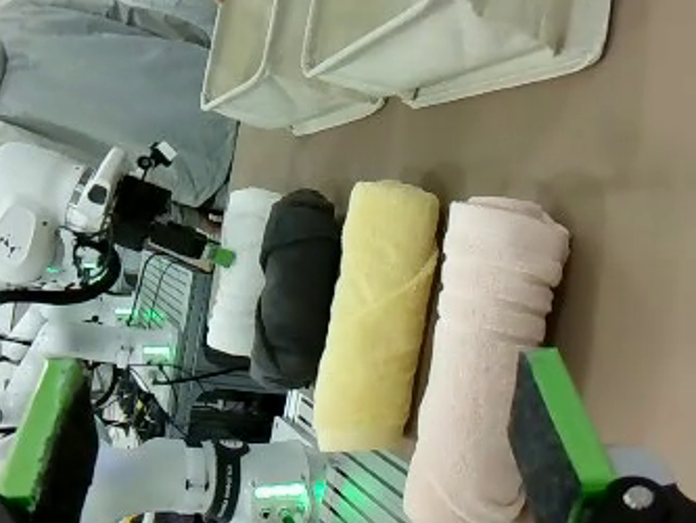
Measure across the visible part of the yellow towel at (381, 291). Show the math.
True size ≈ 21.8 cm
Edge pixels: (353, 451), (400, 185)
Apparent size = √((400 − 353)² + (451 − 185)²) = 270 px
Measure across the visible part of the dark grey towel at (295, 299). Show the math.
True size ≈ 20.8 cm
Edge pixels: (288, 387), (305, 191)
Apparent size = √((305 − 288)² + (387 − 191)²) = 197 px
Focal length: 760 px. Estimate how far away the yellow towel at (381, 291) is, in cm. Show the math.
Depth = focal length × true size / apparent size = 760 × 21.8 / 270 = 61.4 cm
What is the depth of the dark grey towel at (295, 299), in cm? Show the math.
Depth = focal length × true size / apparent size = 760 × 20.8 / 197 = 80.2 cm
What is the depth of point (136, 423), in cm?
237.1
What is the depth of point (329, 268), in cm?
78.5
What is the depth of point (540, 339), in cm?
45.8
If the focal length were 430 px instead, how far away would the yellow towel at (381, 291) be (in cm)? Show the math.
Depth = focal length × true size / apparent size = 430 × 21.8 / 270 = 34.7 cm
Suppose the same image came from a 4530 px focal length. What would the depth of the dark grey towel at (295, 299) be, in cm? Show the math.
Depth = focal length × true size / apparent size = 4530 × 20.8 / 197 = 478.3 cm
